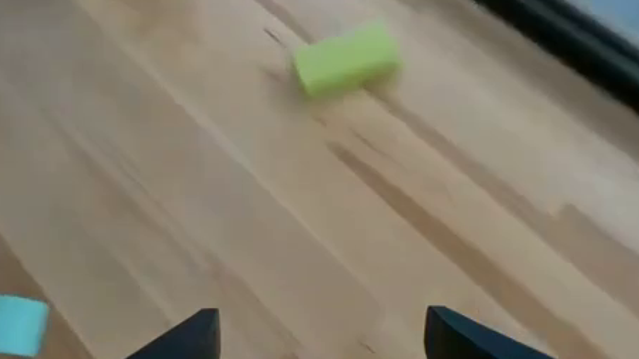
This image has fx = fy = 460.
Operator: To blur out the teal cube at (10, 327) for privacy, which half of the image should I blur, right or left?
Robot: left
Operator: Rotating the picture 90 degrees counterclockwise, which would sit farther right, the yellow-green bar or the teal cube at (10, 327)?
Robot: the teal cube
Operator: If a sideways scanning beam hits the yellow-green bar after the teal cube at (10, 327), is it travelling toward the right or left?
Robot: right
